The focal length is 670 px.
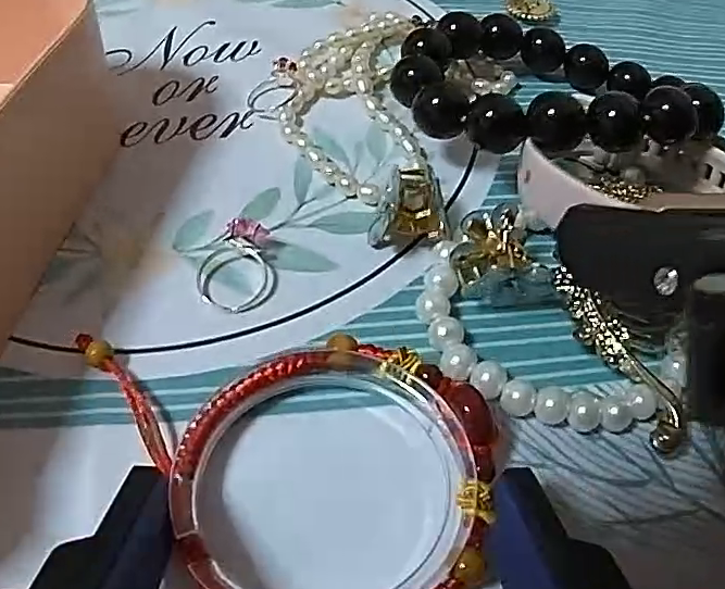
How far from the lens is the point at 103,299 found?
0.491ft

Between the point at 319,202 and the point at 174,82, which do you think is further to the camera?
the point at 174,82

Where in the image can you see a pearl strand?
(349, 111)

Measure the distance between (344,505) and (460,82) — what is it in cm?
13.4

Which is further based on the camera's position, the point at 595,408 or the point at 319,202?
the point at 319,202

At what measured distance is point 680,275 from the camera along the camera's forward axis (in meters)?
0.110

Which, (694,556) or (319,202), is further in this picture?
(319,202)

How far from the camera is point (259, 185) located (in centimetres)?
17.3

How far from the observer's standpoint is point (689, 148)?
0.163 m

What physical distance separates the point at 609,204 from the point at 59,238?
5.18 inches

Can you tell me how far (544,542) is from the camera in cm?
9.6

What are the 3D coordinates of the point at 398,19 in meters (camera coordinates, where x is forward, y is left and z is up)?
(0.220, -0.013, 0.096)

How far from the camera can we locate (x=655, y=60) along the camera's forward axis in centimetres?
22.3

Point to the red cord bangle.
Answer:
(326, 502)

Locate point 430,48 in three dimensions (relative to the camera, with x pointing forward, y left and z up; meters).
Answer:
(0.186, -0.021, 0.072)

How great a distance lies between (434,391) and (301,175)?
0.072 meters

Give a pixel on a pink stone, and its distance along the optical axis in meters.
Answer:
(235,273), 0.156 meters

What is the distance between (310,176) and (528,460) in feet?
0.303

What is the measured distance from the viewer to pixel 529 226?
157 millimetres

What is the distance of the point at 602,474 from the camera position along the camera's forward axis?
130mm
